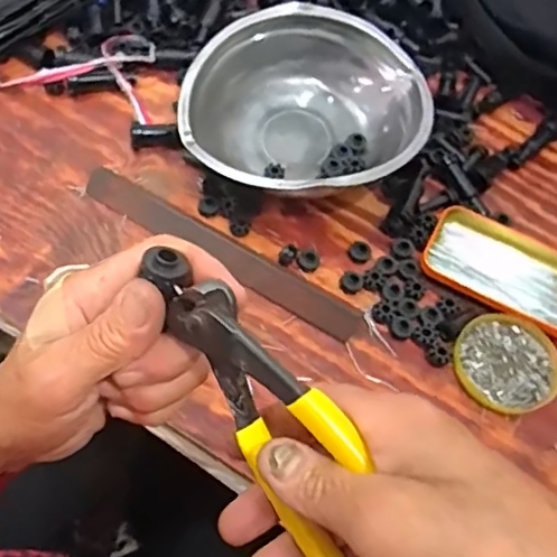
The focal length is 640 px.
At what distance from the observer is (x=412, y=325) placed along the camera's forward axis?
544mm

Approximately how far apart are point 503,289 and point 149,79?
0.397m

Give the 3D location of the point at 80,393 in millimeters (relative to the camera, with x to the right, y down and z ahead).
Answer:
(-80, 46, 248)

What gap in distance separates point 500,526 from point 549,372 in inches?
15.44

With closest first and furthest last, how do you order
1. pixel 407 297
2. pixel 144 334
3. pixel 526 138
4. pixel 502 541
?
pixel 502 541 → pixel 144 334 → pixel 407 297 → pixel 526 138

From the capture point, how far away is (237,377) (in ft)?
0.833

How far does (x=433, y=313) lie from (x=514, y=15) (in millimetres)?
368

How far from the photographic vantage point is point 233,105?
62.1 cm

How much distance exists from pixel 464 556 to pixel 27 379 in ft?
0.549

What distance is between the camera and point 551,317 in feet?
1.889

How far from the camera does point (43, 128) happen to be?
23.89 inches

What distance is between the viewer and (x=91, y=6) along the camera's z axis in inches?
26.56

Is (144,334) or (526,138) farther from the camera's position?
(526,138)

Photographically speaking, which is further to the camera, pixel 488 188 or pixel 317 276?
pixel 488 188

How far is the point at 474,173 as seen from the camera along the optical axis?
637mm

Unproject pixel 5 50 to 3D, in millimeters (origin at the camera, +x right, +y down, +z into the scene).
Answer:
(-272, -225, 628)

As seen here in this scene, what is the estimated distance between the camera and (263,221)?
58.6cm

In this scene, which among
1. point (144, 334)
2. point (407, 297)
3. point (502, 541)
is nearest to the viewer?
point (502, 541)

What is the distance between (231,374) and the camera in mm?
255

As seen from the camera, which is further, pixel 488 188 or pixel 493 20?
pixel 493 20

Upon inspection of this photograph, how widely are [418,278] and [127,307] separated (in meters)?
0.374

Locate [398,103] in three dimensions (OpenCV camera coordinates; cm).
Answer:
(10.7, -15.7, 60.9)

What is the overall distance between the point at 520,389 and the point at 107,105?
45.9 centimetres
